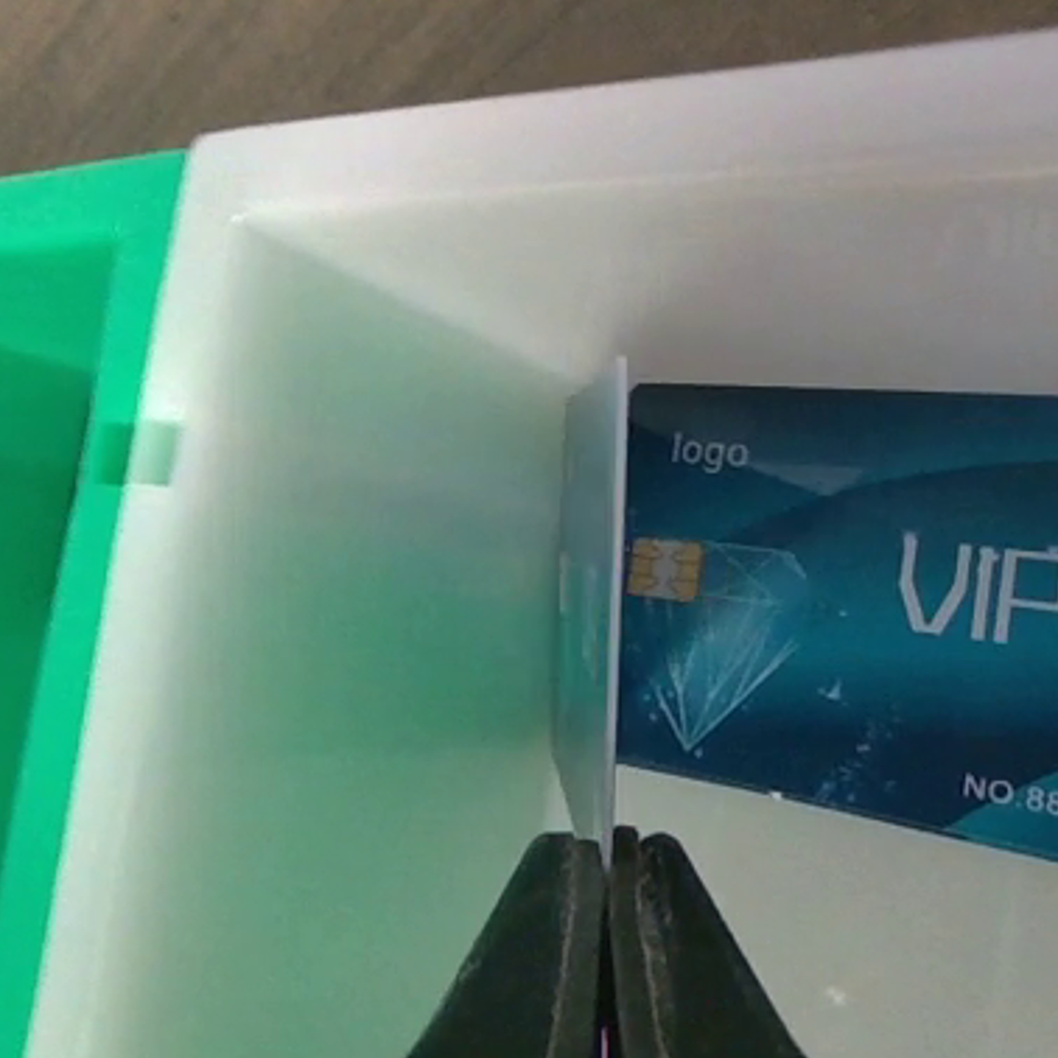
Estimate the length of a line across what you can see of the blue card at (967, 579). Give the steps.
Actual span ~ 5.4 cm
Edge pixels: (943, 832), (985, 395)
Span in pixels = sqrt((985 - 943)**2 + (832 - 395)**2) = 439 px
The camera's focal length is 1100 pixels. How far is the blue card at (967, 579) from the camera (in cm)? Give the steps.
Distance = focal length * actual span / span in pixels = 1100 * 5.4 / 439 = 13.5 cm
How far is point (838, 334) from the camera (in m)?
0.123
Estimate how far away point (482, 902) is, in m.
0.157
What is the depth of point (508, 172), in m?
0.098
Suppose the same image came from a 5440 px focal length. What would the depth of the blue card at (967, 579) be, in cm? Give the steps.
Distance = focal length * actual span / span in pixels = 5440 * 5.4 / 439 = 66.9 cm
